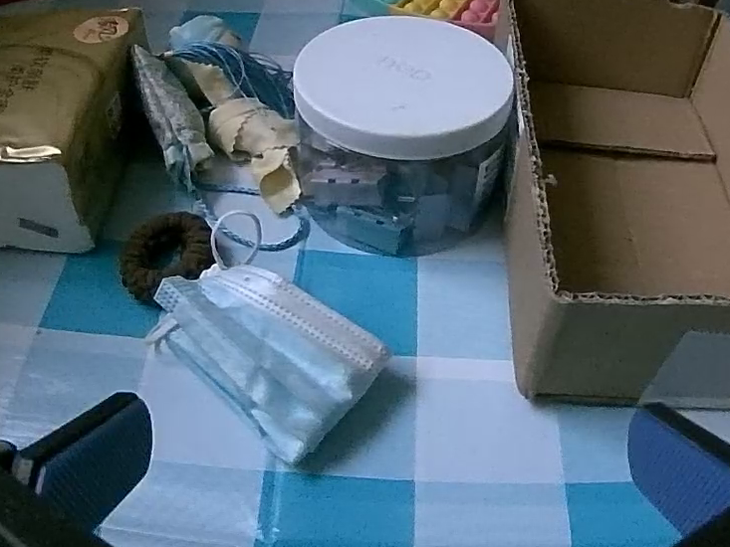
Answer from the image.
A grasp on the white-lidded jar at x=404, y=105 requires a jaw opening of about 3 inches.
As far as I can tell, the cardboard box at x=680, y=263 is 13 inches from the camera.
The camera depth at the face mask at x=271, y=348 is 10 inches.
The distance from the camera to the brown scrunchie at x=177, y=231 is 13 inches.
